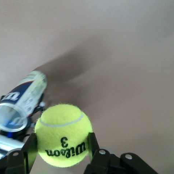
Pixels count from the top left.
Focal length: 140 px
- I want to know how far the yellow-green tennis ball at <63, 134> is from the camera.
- About 14 cm from the camera.
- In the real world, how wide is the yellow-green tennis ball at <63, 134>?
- Approximately 6 cm.
